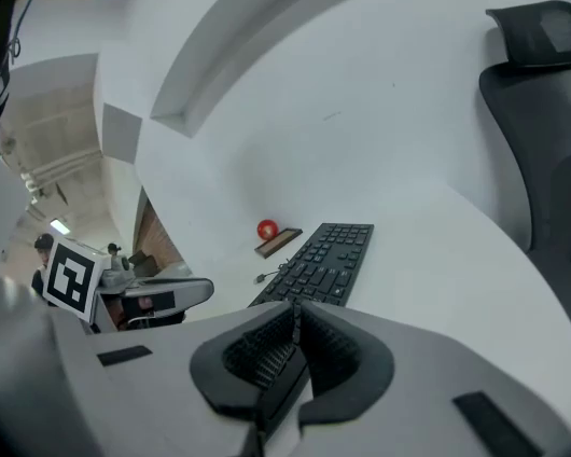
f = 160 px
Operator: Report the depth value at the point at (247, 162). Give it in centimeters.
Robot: About 59.0cm
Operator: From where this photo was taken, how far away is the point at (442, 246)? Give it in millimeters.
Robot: About 190mm
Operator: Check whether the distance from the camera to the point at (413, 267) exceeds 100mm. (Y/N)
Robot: Y
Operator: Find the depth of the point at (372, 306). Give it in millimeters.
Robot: About 182mm
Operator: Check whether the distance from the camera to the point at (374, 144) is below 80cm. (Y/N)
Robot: Y
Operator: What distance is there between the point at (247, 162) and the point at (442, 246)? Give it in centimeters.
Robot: About 62.6cm
